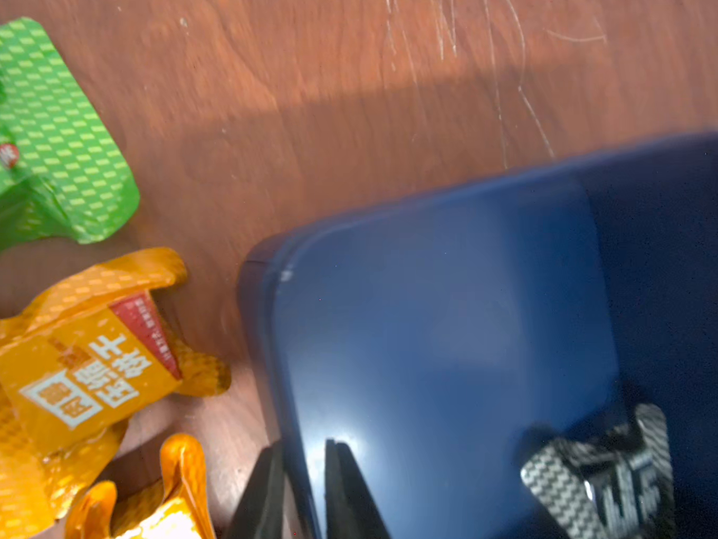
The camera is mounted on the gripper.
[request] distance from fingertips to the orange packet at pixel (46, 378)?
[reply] 7.6 cm.
